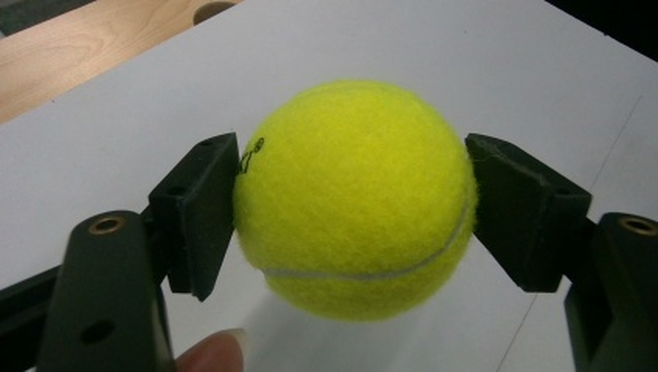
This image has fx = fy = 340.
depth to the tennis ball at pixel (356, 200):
81 millimeters
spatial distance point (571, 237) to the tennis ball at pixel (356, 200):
51 millimeters
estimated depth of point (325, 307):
91 millimeters
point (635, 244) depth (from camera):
65 millimeters
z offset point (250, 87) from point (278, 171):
147 millimeters
